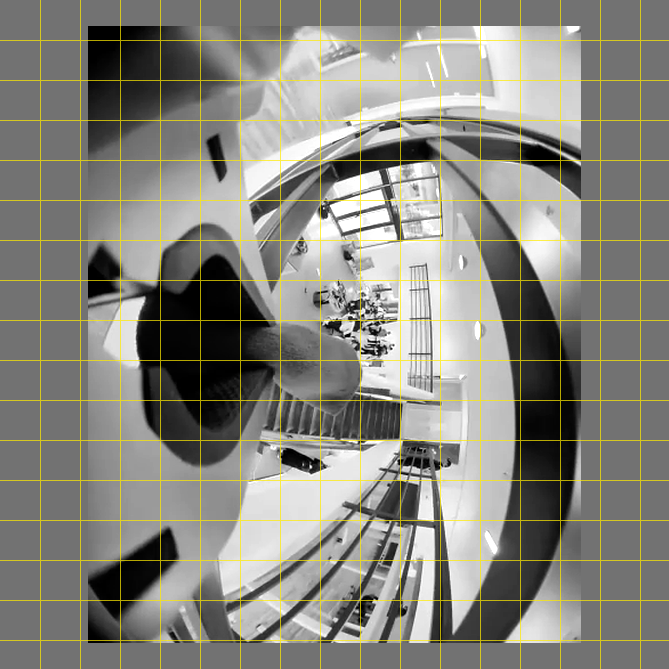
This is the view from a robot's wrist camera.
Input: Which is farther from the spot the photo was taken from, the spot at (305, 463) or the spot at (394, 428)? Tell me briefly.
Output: The spot at (394, 428) is further away.
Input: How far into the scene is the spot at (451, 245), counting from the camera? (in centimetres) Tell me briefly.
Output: Estimated at 596 cm.
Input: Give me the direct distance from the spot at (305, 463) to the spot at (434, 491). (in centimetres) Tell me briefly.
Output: Looks like 347 cm.
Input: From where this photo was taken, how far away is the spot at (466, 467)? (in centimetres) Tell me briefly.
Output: Roughly 330 cm from the viewpoint.
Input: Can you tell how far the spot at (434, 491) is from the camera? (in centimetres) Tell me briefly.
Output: Somewhere near 136 cm.
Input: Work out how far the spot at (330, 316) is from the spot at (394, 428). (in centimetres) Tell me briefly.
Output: I'd say 454 cm.
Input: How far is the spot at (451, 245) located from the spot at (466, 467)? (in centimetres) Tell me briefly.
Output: It comes to 841 cm.
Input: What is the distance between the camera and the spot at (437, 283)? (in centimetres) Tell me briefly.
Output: Around 677 cm.
